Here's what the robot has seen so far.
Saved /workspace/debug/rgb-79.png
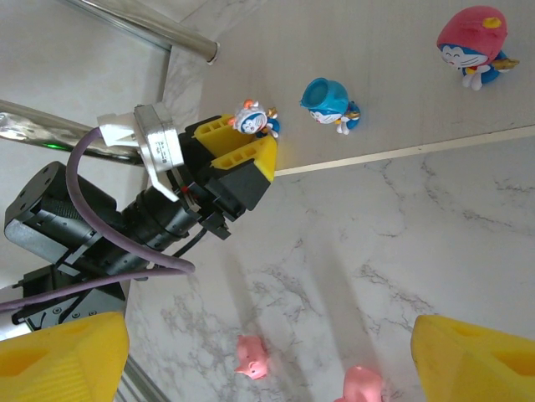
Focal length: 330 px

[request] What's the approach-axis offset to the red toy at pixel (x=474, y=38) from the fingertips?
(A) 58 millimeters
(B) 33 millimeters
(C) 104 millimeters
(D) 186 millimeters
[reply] C
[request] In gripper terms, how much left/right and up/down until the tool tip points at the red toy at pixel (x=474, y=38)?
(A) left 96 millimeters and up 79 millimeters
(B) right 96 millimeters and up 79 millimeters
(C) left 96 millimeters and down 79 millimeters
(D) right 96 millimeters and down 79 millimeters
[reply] B
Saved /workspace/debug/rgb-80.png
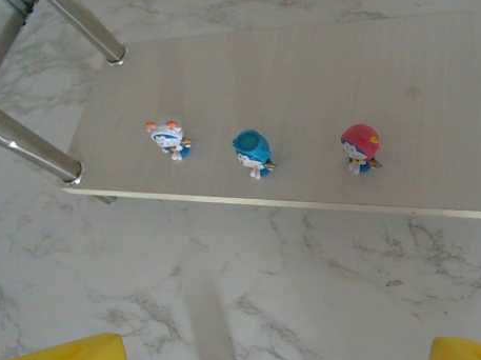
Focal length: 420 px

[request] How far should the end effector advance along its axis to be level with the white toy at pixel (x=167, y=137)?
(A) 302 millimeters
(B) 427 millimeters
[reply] A
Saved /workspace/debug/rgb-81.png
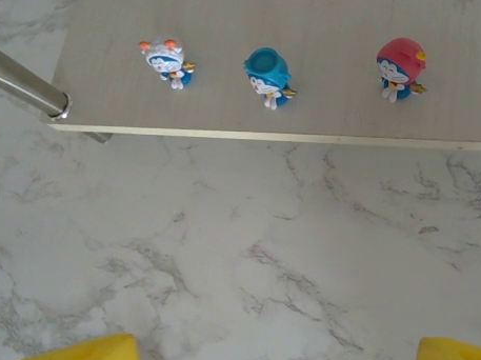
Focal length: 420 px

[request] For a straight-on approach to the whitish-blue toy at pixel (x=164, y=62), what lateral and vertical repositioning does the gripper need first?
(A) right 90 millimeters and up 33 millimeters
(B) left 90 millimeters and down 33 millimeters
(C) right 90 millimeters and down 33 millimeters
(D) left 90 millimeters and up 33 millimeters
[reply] D
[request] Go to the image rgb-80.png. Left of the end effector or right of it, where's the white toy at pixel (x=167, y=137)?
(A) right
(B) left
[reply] B
